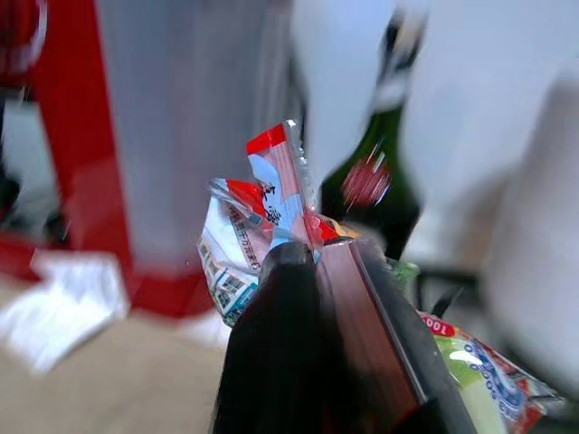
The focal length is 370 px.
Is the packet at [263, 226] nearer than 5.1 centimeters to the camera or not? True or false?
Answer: False.
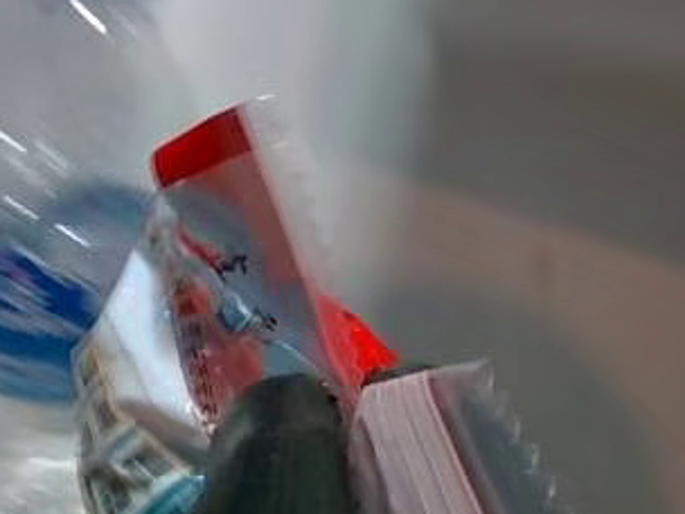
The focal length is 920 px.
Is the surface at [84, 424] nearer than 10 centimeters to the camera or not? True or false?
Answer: False.
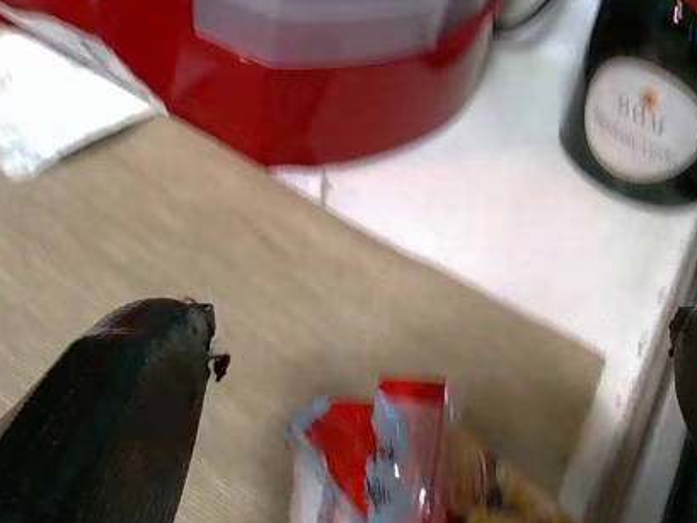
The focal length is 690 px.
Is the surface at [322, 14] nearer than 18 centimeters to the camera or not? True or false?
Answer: False.
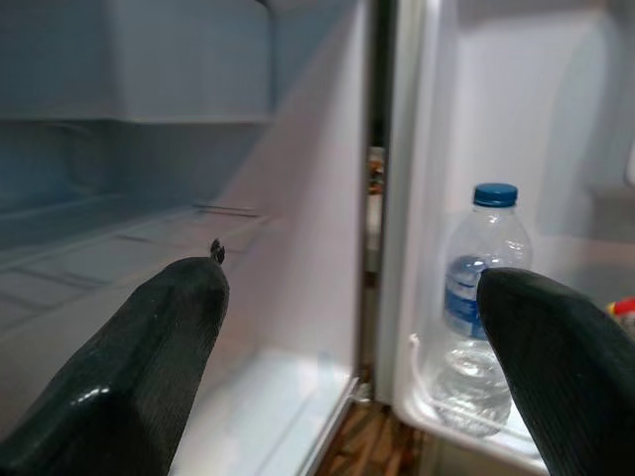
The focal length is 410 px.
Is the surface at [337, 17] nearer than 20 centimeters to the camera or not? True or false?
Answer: False.
